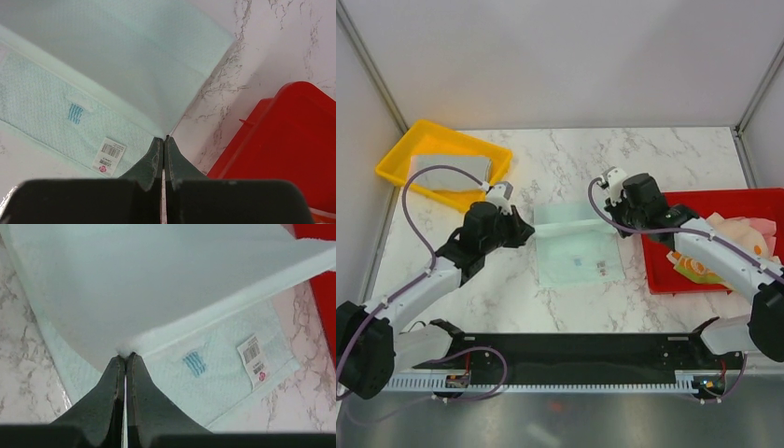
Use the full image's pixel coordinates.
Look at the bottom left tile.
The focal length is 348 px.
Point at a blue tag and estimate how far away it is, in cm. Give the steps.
Position in the image: (195, 364)
Edge pixels: (188, 354), (202, 373)
Span in pixels = sqrt((202 - 188)**2 + (373 - 354)**2) = 24 px
True span ~ 2.1 cm
Depth = focal length * true span / span in pixels = 348 * 2.1 / 24 = 30.5 cm
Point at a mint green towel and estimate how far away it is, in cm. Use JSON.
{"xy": [133, 259], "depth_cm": 25.4}
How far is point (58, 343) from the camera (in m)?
0.254
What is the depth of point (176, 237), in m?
0.272
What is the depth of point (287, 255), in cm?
22.3
